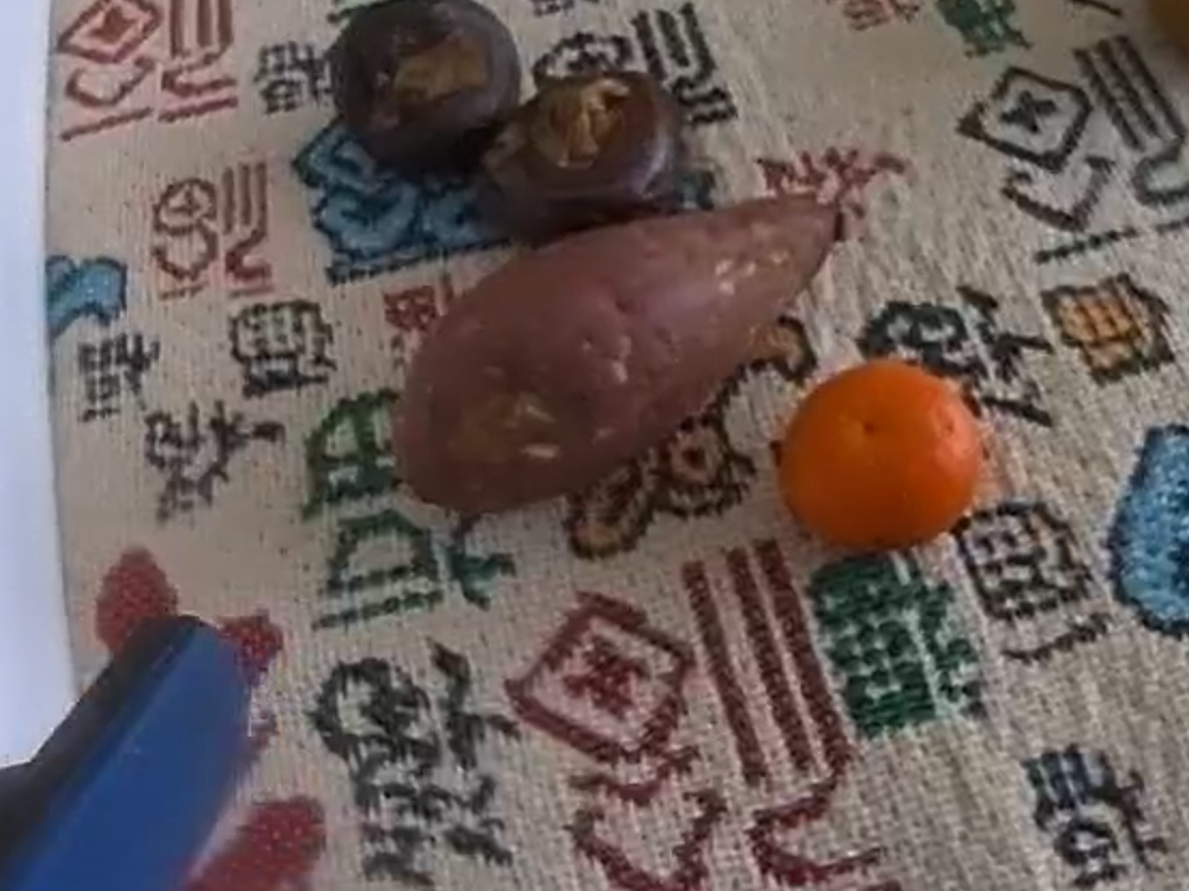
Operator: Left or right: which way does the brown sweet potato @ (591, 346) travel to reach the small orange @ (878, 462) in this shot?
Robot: Right.
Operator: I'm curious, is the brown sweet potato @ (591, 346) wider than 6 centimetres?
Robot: No.
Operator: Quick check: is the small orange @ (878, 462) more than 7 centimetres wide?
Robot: No.
